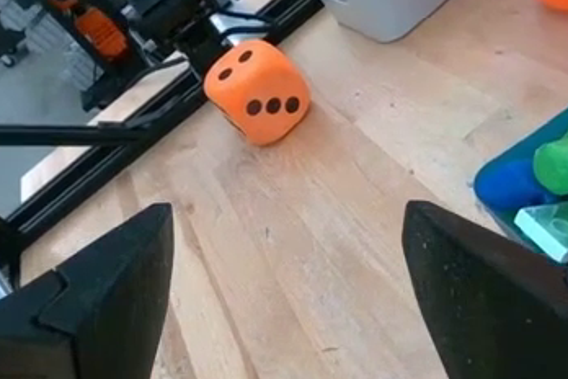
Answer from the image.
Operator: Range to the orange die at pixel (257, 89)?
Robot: 512mm
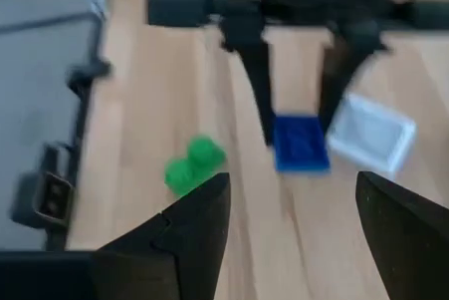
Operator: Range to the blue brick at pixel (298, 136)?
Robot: 225mm
